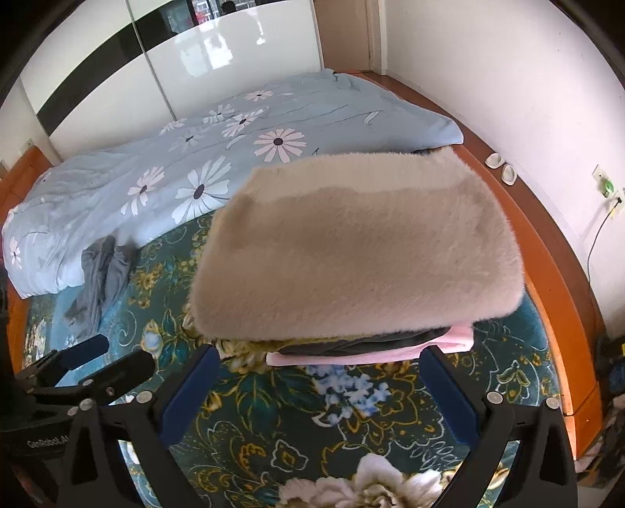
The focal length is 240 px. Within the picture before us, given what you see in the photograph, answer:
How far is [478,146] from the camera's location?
1.193 meters

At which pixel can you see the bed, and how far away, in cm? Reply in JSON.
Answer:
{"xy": [195, 156], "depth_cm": 59.9}

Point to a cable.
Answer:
[590,251]

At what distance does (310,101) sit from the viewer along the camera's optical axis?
68.8 cm

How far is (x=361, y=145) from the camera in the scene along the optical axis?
0.512 m

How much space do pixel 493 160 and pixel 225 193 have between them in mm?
1482

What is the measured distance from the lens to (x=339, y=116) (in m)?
0.574

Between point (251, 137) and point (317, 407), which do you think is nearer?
point (317, 407)

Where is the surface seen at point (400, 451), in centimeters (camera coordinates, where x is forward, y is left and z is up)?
(23.6, -10.9, -23.1)

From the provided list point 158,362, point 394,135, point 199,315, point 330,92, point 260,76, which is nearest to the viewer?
point 199,315

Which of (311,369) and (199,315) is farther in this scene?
(311,369)

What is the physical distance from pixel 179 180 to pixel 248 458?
64.4cm

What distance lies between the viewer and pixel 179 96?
108.5 cm

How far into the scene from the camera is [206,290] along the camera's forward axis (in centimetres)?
19.1

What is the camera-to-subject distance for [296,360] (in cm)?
30.0

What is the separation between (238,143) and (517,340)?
30.90 inches

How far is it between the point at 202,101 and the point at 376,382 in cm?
179.5

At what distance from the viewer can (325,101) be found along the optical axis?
66.2 centimetres

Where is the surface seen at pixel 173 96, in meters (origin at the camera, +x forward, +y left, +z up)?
(1.065, 0.954, 1.181)
